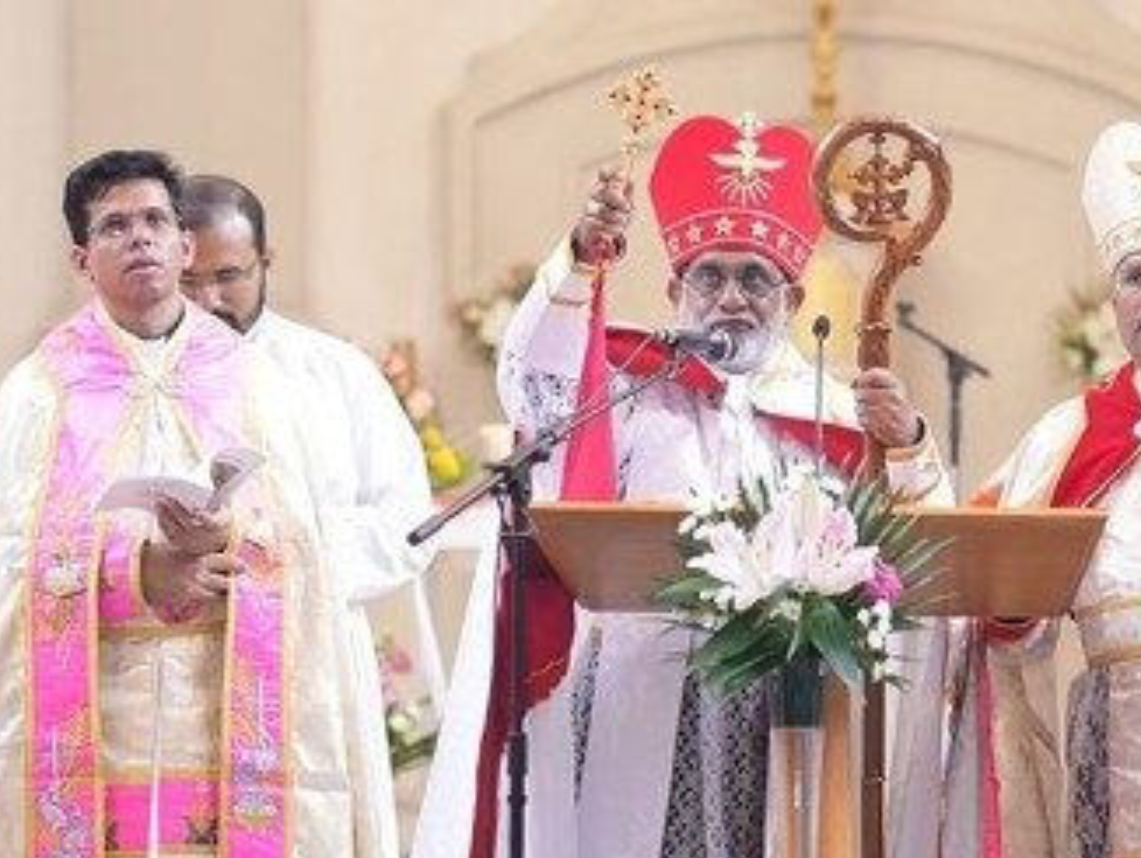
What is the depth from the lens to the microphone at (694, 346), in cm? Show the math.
Opposite edges: (660, 338), (738, 349)
Physical size across the line of sight ~ 12.3 cm
Size in the image = sqrt((738 - 660)**2 + (349 - 338)**2) = 79 px
Focal length ~ 8260 px
Distance = focal length * physical size / size in the image = 8260 * 12.3 / 79 = 1286.1 cm
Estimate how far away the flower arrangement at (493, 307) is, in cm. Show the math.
Opposite edges: (531, 263), (482, 362)
Physical size across the line of sight ~ 33.6 cm
Size in the image = sqrt((531 - 482)**2 + (362 - 263)**2) = 110 px
Distance = focal length * physical size / size in the image = 8260 * 33.6 / 110 = 2523.1 cm
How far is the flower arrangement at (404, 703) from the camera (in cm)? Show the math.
Opposite edges: (391, 633), (403, 773)
Physical size across the line of sight ~ 36.3 cm
Size in the image = sqrt((403 - 391)**2 + (773 - 633)**2) = 141 px
Distance = focal length * physical size / size in the image = 8260 * 36.3 / 141 = 2126.5 cm
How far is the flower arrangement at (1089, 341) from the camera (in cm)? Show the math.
Opposite edges: (1089, 288), (1089, 383)
Physical size across the line of sight ~ 29.4 cm
Size in the image = 383 - 288 = 95 px
Distance = focal length * physical size / size in the image = 8260 * 29.4 / 95 = 2556.3 cm
